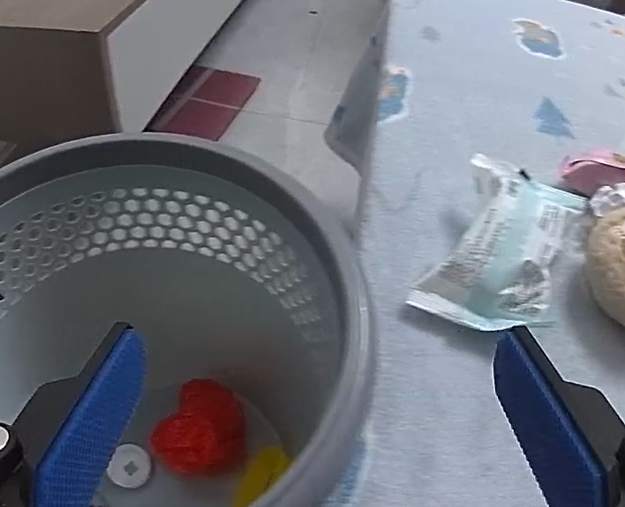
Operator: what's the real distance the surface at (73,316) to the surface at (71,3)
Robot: 46.0 cm
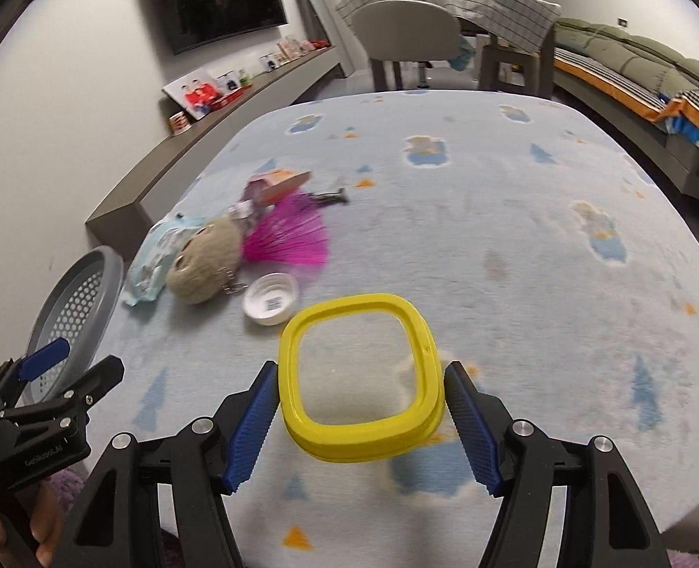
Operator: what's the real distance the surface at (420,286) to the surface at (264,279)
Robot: 11.5 cm
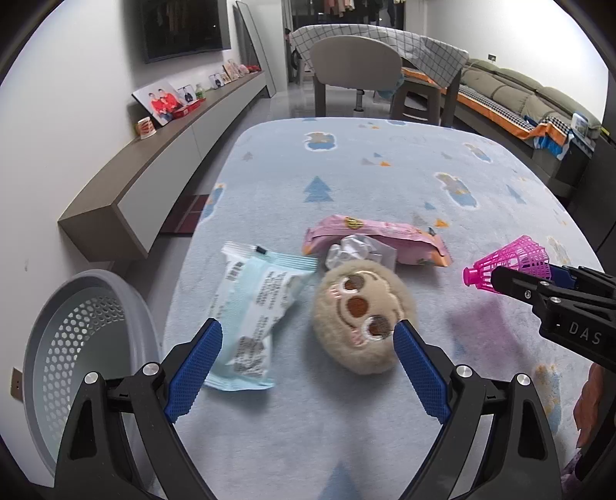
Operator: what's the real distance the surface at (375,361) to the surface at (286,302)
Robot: 6.8 cm
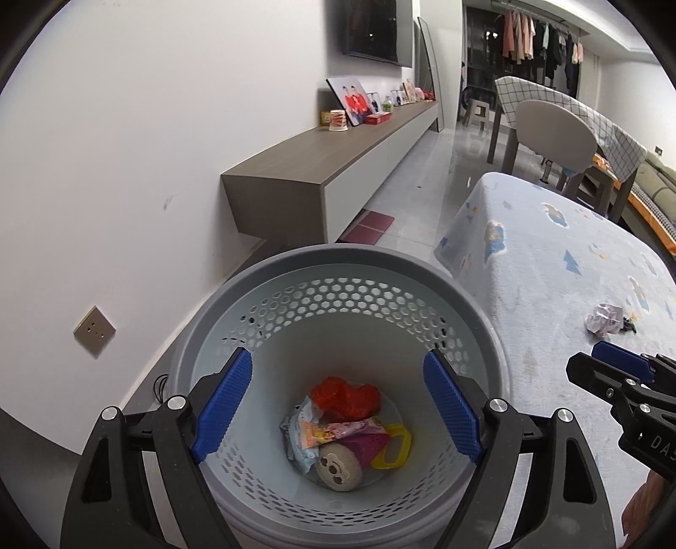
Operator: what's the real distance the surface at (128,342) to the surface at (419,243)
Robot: 103.0 cm
